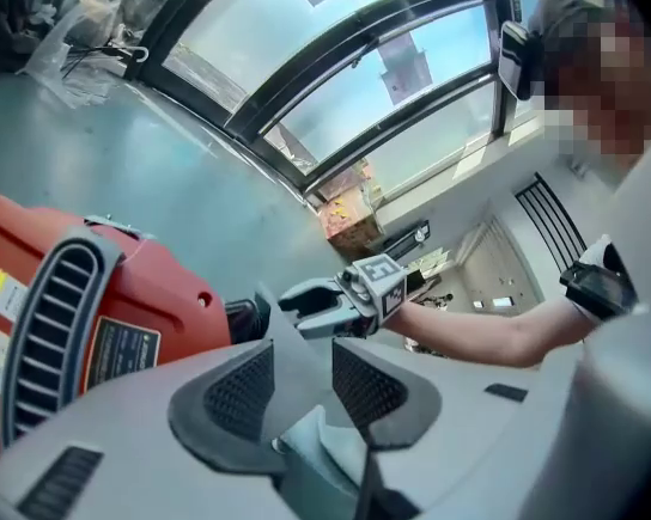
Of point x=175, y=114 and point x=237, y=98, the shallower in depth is point x=175, y=114.
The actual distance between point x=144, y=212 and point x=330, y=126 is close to 131cm.
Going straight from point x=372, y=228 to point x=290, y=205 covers 83cm.
